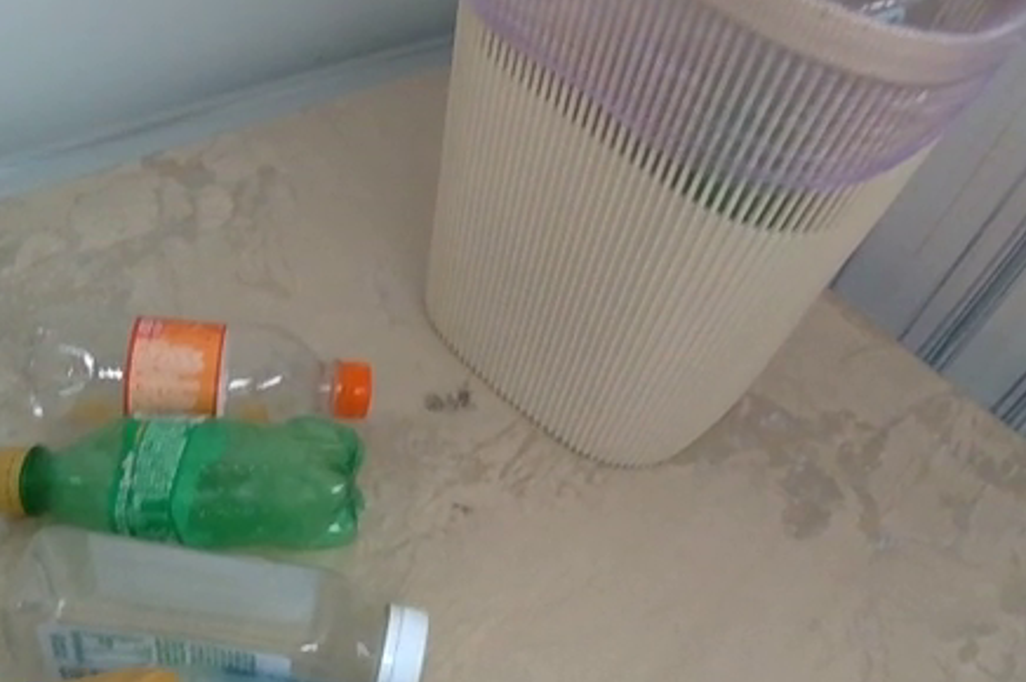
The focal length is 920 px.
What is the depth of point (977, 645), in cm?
53.2
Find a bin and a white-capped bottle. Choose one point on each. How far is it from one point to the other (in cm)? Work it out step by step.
Bin: at (681, 130), depth ≈ 34.8 cm
White-capped bottle: at (102, 605), depth ≈ 34.5 cm
Gap in the image plane ≈ 28.4 cm
Depth gap = 34.8 - 34.5 = 0.3 cm
Distance = sqrt(gap in the image plane^2 + depth gap^2) = sqrt(28.4^2 + 0.3^2) = 28.4 cm
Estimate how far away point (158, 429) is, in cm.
40.3
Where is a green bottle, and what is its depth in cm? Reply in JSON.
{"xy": [217, 483], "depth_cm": 39.9}
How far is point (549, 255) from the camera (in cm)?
43.4
